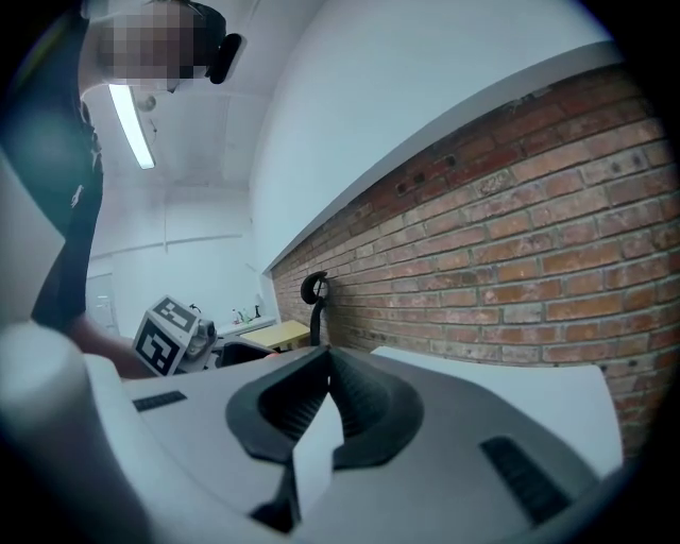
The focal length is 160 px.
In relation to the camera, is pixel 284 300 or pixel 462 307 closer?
pixel 462 307

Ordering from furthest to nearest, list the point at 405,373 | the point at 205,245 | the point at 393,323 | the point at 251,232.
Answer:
the point at 251,232
the point at 205,245
the point at 393,323
the point at 405,373

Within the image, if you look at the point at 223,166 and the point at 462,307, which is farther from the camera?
the point at 223,166

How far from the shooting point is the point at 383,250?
2.052 ft

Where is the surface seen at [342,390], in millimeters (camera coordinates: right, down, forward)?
(4, 74, 86)

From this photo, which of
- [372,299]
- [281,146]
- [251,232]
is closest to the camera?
[372,299]

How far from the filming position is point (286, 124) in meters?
0.919

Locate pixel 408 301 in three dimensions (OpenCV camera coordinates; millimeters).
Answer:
(264, 112, 558)

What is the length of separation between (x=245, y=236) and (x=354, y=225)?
81.53 inches

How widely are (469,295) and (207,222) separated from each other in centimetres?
276.5

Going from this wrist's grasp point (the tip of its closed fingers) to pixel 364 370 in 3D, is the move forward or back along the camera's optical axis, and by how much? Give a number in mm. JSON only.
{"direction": "back", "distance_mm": 30}

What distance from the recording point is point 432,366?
0.437 meters

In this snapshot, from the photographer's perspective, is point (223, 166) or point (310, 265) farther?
point (223, 166)

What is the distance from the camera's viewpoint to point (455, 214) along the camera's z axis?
38.6 centimetres

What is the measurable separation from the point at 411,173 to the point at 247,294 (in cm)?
227.6

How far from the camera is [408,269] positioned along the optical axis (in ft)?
1.784

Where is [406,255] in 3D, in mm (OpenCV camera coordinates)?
(248, -54, 545)

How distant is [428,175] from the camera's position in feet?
1.383

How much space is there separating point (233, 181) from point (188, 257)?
148.3cm

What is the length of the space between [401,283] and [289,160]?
100.6 cm

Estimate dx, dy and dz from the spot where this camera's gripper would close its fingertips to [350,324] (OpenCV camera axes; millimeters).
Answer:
(81, 248, 763)

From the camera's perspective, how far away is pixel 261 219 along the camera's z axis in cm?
168.9

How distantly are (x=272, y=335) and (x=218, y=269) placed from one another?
4.394ft

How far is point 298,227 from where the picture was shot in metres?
0.921

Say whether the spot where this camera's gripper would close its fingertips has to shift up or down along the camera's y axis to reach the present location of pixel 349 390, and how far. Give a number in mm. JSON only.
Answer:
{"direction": "down", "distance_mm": 17}

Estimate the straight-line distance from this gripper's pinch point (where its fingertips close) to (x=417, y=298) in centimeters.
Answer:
51.4

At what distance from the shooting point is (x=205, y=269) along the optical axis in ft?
5.798
